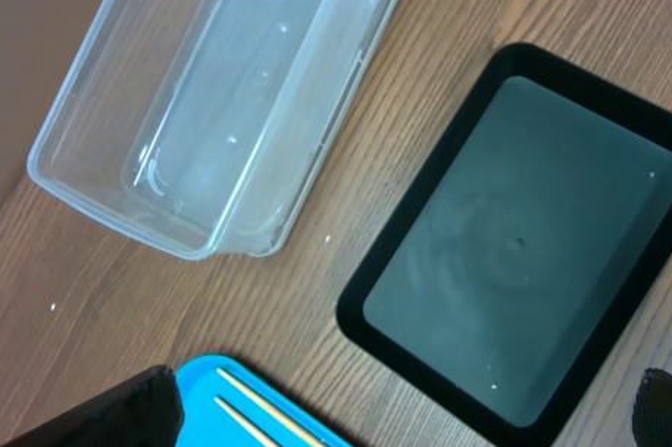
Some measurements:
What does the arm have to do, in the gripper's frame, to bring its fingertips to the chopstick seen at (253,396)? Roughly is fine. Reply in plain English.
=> Move 13cm left, 24cm down and 24cm forward.
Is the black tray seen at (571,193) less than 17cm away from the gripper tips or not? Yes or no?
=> no
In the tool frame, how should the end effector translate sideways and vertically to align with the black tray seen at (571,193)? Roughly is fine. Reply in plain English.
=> You'd move 13cm right and 7cm down.
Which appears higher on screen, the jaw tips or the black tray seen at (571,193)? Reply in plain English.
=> In the picture, the black tray seen at (571,193) appears higher than the jaw tips.
